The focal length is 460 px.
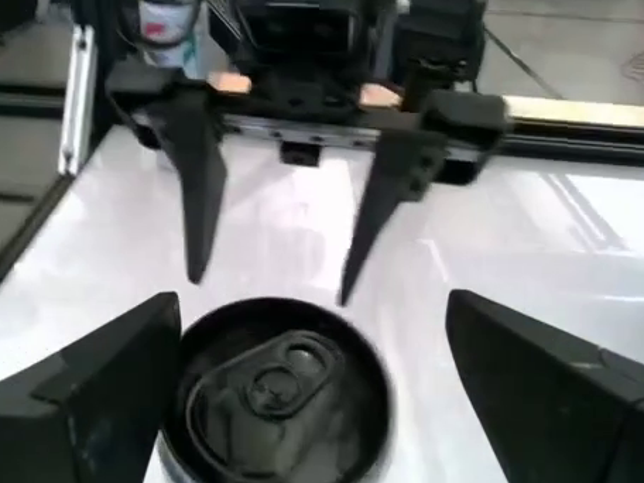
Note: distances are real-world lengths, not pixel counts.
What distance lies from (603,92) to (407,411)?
3.446m

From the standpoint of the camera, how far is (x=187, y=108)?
20.1cm

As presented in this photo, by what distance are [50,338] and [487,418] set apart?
0.931 ft

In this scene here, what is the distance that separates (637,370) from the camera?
0.243 ft

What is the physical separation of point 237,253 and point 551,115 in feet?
1.702

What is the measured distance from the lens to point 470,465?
260 mm

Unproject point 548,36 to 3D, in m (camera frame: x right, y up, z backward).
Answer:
(1.836, 1.680, -3.933)

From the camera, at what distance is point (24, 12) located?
2.610 meters

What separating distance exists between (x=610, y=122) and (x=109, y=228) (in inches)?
25.88

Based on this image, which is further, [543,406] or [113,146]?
[113,146]

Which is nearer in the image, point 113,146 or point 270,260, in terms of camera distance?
point 270,260

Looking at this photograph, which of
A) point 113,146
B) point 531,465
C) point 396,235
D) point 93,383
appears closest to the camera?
point 93,383

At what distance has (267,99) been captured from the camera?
21.3 centimetres

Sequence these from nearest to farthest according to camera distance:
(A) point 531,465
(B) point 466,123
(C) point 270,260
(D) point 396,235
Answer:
(A) point 531,465 < (B) point 466,123 < (C) point 270,260 < (D) point 396,235

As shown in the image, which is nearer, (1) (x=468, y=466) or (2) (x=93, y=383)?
(2) (x=93, y=383)

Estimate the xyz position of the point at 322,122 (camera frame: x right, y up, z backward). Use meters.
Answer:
(0.000, 0.056, -0.216)

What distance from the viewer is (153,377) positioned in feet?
0.278

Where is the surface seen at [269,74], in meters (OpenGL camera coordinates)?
(-0.025, 0.079, -0.213)

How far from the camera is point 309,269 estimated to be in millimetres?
367

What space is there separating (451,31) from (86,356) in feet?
1.582

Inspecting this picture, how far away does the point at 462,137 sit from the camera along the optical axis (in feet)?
0.671

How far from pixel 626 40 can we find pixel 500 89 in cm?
184.6

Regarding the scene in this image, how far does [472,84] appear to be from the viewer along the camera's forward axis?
1.642 ft
